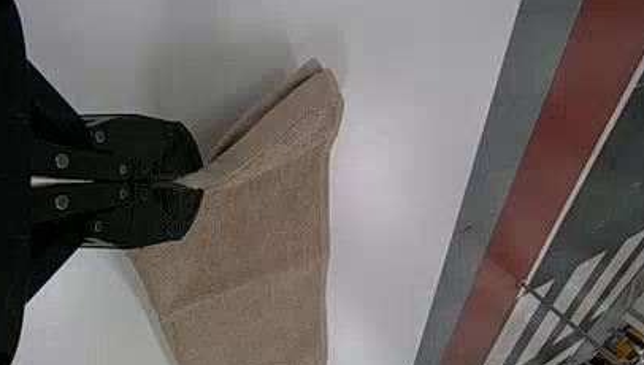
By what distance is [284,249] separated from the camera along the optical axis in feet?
1.040

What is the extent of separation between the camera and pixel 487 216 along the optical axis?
7.343ft

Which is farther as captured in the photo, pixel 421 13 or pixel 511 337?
pixel 511 337

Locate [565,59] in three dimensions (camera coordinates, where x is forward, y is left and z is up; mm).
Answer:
(1764, -1256, 635)

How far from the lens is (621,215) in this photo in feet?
11.646

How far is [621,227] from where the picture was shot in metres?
3.762

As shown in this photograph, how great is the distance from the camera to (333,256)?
1.245 ft

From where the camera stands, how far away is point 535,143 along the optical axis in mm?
2050

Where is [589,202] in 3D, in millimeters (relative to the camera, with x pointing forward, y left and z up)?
(2942, -2294, -170)

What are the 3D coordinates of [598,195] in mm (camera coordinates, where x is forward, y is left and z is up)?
(2975, -2402, -117)

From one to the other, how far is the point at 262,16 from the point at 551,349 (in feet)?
22.050

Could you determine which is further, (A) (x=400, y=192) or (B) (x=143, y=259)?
(A) (x=400, y=192)

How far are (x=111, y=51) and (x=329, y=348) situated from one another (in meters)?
0.441

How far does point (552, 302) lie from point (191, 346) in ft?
15.867

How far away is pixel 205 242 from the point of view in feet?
0.909

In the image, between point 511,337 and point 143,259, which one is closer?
point 143,259

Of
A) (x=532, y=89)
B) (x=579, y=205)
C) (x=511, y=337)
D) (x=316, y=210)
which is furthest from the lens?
(x=511, y=337)

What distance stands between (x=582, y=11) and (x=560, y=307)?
13.007ft

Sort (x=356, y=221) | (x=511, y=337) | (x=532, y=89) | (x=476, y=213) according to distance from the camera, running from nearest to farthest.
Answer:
(x=356, y=221), (x=532, y=89), (x=476, y=213), (x=511, y=337)

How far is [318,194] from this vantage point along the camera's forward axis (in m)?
0.302

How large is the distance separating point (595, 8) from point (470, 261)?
163.6 cm

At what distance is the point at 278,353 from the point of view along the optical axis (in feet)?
1.294

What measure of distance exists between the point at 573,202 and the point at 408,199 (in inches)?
121.69
